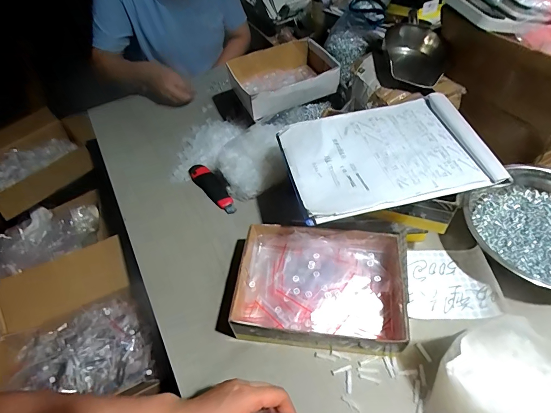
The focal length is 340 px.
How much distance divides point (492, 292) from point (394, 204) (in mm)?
236

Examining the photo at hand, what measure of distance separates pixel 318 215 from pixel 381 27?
621mm

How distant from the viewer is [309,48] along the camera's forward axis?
86.0 cm

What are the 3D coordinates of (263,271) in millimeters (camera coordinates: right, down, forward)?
(-20, 111, 576)

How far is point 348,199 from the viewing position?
0.479m

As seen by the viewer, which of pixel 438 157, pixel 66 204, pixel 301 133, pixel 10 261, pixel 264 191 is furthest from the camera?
pixel 66 204

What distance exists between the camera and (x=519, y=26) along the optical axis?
0.619 metres

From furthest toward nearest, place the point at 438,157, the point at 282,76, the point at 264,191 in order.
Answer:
the point at 282,76 → the point at 264,191 → the point at 438,157

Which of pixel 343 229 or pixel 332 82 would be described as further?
pixel 332 82

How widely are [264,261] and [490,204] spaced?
433 mm

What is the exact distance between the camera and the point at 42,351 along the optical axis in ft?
2.453

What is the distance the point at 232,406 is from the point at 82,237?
83.9 cm

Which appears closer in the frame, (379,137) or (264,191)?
(379,137)

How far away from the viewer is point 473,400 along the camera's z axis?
0.400m

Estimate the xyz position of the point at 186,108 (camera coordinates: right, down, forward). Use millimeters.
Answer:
(-237, -260, 912)

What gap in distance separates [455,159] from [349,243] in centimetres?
21.1

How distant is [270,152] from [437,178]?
0.310m

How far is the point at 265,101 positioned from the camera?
737mm

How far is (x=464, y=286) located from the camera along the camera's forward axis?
56.4 cm

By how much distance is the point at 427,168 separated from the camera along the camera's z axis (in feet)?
1.691

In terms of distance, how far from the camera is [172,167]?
2.496 ft

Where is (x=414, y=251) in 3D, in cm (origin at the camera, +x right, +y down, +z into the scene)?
(25.1, 8.1, 61.3)

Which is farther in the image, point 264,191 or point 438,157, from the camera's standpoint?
point 264,191
